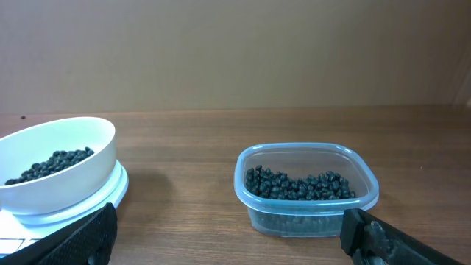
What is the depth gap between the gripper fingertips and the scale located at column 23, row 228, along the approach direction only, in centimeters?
14.1
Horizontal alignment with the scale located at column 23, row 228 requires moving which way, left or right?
left
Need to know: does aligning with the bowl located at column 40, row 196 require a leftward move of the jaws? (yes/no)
Yes
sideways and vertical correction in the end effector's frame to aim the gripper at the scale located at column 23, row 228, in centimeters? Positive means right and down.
[-25.8, 15.7]
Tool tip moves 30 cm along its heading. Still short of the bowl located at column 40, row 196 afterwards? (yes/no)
No
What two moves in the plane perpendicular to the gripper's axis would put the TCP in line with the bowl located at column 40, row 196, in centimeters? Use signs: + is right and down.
[-21.2, 10.0]
